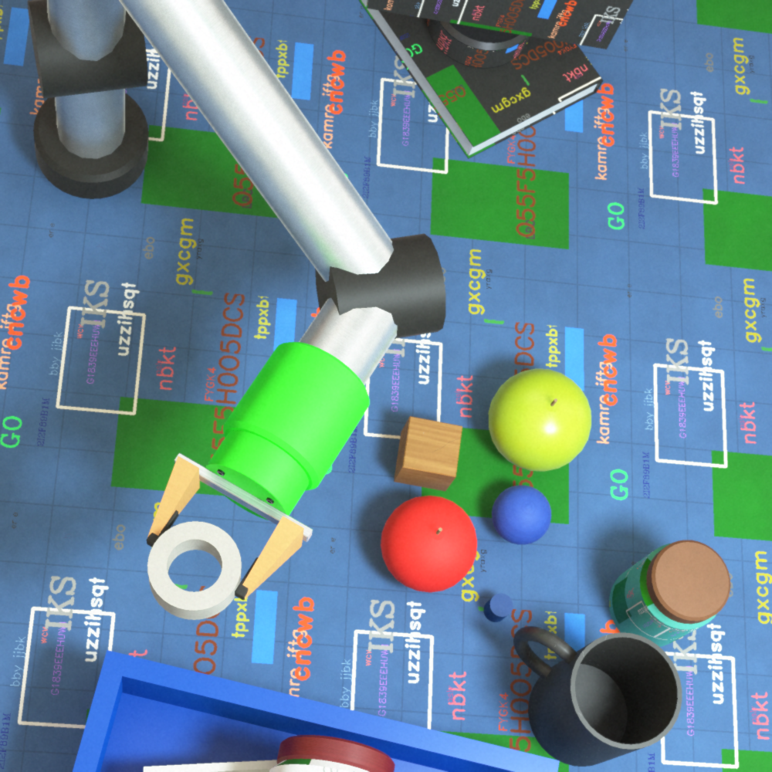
Distance from camera to the block seen at x=428, y=453: does it exceed 300 centimetres?
No.
How far is the ball seen at x=521, y=515 from where the picture was taken? Answer in a sentence.
Its depth is about 108.0 centimetres.
Distance of the jar seen at x=670, y=592 from the lens? Tell me briefly.
About 102.1 centimetres from the camera.
Is the surface at x=468, y=106 or is the surface at x=252, y=134 the farther one from the camera? Answer in a sentence.
The surface at x=468, y=106 is the more distant one.
Does the surface at x=604, y=734 lie beyond 49 centimetres of the camera?
Yes.
the depth at the surface at x=666, y=339? Tell me briefly.
Estimated at 119.2 centimetres.
